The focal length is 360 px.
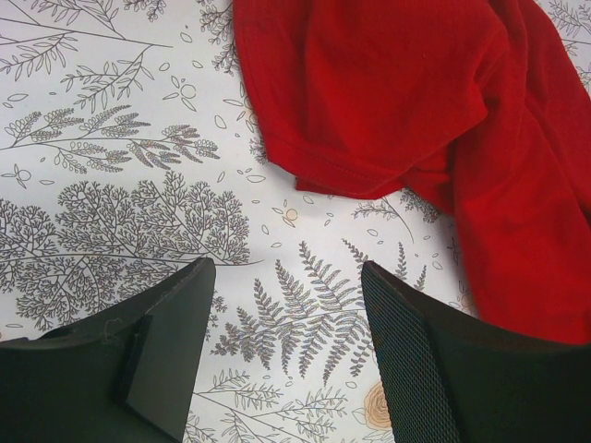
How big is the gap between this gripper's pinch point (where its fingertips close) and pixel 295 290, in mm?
89

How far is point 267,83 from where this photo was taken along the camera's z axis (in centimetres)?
20.9

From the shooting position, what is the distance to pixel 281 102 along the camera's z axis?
0.210m

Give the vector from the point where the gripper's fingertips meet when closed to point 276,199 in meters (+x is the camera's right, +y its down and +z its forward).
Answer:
(-0.006, -0.034, 0.076)

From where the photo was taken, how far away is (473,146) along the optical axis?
0.209m

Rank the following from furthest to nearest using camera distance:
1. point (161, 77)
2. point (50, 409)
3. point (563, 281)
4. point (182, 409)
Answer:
point (563, 281) > point (161, 77) > point (182, 409) > point (50, 409)

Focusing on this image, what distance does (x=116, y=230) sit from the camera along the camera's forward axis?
0.202 metres

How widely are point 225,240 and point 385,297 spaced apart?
127 millimetres

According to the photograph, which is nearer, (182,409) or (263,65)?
(182,409)

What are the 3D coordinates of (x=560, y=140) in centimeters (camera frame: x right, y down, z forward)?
(19.6, -6.1, 25.7)

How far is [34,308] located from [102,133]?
103 mm

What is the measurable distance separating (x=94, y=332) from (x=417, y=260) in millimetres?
226

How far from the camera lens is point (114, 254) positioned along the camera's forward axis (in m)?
0.203

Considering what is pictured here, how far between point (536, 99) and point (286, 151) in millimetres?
181

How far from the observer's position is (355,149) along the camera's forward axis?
0.611 ft

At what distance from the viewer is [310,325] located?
0.241 metres

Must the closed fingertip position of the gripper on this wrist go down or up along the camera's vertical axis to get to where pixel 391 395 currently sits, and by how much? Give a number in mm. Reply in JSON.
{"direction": "down", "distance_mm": 33}

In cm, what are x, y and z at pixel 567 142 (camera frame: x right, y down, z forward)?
(20.3, -6.0, 26.0)

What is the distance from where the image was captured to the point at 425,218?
0.840ft

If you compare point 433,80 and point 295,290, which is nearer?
point 433,80

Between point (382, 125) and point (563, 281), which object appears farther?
point (563, 281)

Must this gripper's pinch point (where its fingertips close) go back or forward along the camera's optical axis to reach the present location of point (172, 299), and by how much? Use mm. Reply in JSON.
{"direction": "back", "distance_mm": 49}

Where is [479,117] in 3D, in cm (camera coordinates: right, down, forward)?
(9.3, -5.2, 17.4)

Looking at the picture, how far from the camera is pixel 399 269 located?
0.255m

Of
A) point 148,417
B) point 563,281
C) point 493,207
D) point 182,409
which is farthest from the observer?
point 563,281

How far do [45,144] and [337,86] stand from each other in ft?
0.515

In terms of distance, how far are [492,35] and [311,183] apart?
114 mm
